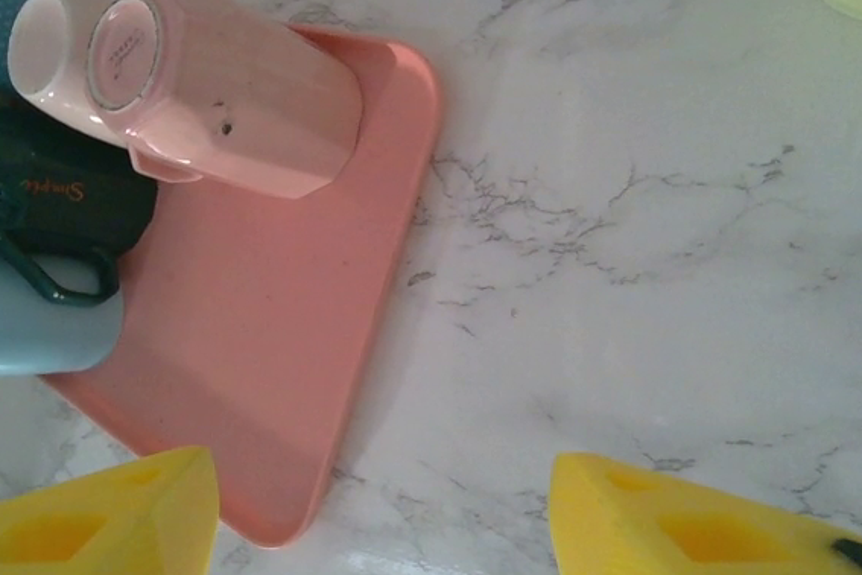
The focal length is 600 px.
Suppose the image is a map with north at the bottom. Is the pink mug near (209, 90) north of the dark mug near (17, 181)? No.
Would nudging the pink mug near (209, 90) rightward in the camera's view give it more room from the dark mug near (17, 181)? Yes.
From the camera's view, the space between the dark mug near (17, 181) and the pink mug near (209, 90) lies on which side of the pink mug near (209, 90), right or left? Left.
